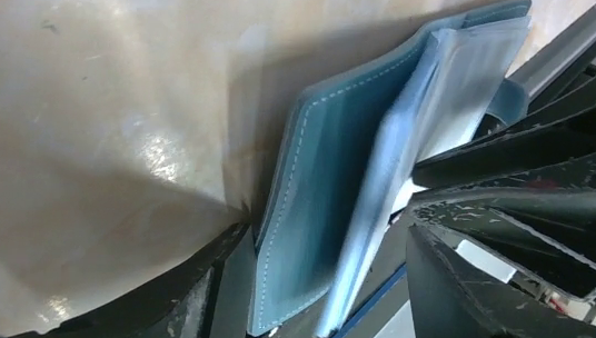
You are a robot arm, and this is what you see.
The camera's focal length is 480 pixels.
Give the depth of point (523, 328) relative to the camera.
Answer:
6.8 cm
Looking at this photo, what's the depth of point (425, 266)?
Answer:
10.8 cm
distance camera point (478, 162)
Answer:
19.2 cm
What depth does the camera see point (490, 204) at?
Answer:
18.3 cm
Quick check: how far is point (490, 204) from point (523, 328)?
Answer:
12.3 cm
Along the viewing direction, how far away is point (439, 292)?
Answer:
9.3 cm
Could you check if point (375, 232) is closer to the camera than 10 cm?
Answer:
no
